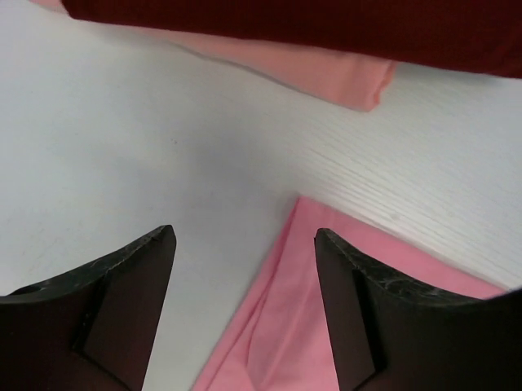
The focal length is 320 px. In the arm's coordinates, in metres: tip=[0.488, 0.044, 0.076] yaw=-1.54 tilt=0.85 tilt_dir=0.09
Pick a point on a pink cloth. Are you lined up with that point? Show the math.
Pink cloth: pixel (351, 81)
Going straight down, the gripper lands at: (253, 221)
Gap right in the image: about 0.055 m
Gap up in the image: about 0.079 m
Image right, in the arm's axes = (cos(yaw), sin(yaw)) = (cos(-1.54), sin(-1.54)) = (0.031, -1.000)
Image up, in the arm's axes = (-sin(yaw), cos(yaw)) = (1.000, 0.031)
Move = gap right * image right + gap up * image up = 0.055 * (0.031, -1.000) + 0.079 * (1.000, 0.031) = (0.081, -0.053) m
Goal = tip + move = (0.488, 0.044) + (0.081, -0.053) = (0.569, -0.009) m
Distance to move = sqrt(0.081^2 + (-0.053)^2) = 0.097 m
Lined up (within 0.02 m)? 0.097 >= 0.02, so no
